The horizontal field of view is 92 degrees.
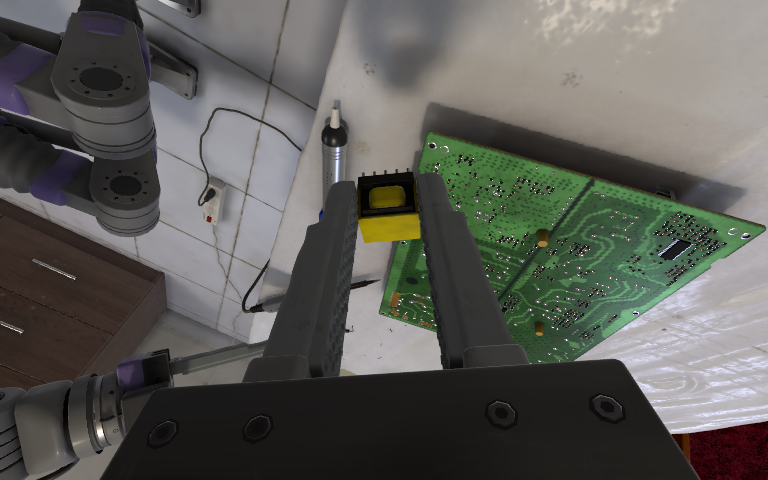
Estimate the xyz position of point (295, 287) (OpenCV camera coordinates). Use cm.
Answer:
(-2.4, 1.3, 10.2)

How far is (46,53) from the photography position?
0.47 metres

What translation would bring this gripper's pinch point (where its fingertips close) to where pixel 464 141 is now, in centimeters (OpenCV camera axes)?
(4.8, -3.9, 5.9)

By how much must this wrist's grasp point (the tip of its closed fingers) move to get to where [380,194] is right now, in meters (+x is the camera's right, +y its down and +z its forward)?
(-0.003, 0.001, -0.006)

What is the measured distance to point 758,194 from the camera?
0.23 metres

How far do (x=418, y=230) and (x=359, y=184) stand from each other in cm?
3.4

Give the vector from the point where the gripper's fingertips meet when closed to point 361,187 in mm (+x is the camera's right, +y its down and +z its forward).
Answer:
(-11, -3, -1)

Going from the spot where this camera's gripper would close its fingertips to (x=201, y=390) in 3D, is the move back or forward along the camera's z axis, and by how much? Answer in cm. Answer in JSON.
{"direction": "back", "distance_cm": 10.3}

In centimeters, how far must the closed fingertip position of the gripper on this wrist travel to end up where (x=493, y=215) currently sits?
12.3

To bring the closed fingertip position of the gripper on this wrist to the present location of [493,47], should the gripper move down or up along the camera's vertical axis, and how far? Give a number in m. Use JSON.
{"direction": "up", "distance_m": 0.089}

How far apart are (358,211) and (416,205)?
1.00 inches

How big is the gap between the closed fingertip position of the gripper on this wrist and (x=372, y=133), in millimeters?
124

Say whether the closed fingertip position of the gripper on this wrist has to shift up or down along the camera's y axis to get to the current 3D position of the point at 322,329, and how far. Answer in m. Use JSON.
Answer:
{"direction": "down", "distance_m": 0.042}

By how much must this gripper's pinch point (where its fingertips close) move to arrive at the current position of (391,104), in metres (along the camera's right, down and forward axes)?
(0.004, -0.072, 0.087)

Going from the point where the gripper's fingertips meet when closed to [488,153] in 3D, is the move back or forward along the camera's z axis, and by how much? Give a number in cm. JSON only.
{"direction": "forward", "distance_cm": 6.1}

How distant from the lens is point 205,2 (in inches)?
27.89

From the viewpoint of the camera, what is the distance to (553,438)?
0.05 m

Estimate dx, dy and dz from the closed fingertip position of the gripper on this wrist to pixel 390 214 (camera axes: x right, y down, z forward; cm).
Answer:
(0.1, 1.0, -0.8)

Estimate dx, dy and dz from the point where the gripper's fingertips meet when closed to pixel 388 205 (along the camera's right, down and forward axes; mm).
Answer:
(1, 6, -8)

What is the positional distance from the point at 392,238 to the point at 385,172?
0.03 m
